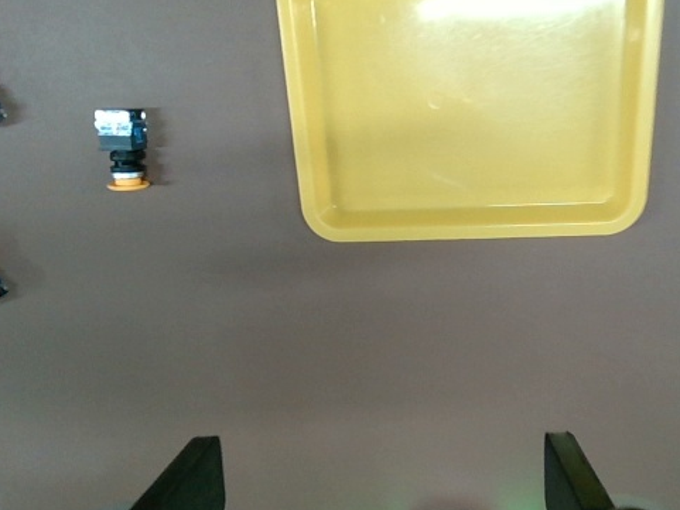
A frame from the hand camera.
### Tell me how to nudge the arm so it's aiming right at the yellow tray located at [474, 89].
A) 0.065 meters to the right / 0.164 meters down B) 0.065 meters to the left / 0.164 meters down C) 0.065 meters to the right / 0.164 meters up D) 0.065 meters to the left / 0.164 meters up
C)

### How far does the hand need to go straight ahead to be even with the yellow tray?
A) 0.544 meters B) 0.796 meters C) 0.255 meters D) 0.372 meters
D)

